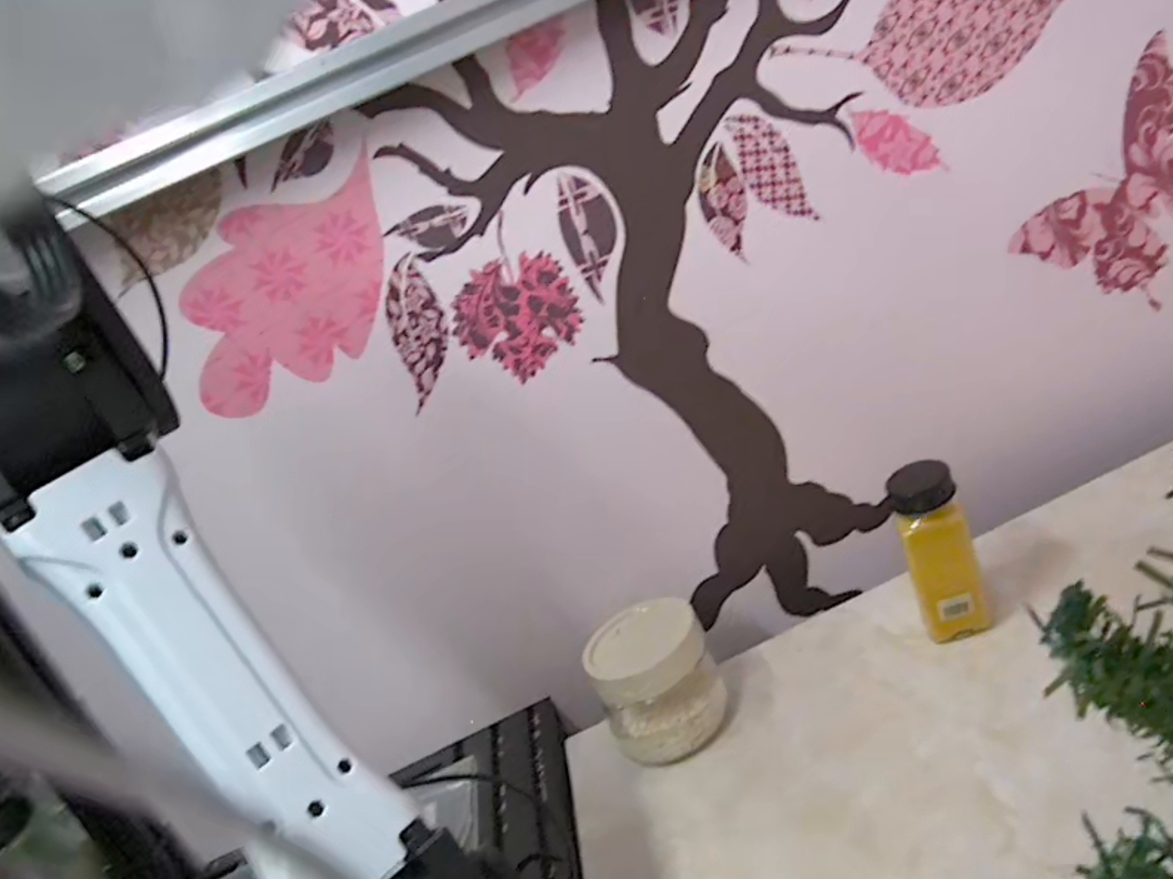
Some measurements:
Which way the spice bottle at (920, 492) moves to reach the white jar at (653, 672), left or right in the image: left.
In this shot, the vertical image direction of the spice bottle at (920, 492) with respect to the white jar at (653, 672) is up.
